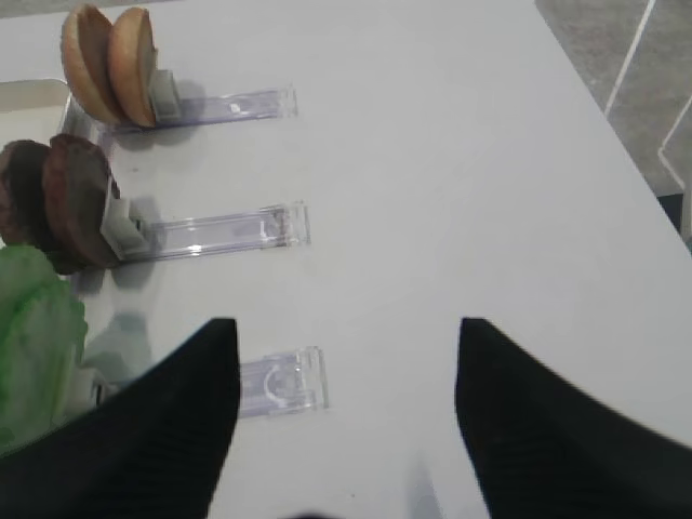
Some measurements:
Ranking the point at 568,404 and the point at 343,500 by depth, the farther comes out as the point at 343,500.
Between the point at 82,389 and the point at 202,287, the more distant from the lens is the point at 202,287.
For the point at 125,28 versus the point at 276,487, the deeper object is the point at 125,28.
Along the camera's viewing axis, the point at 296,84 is 52.2 centimetres out.
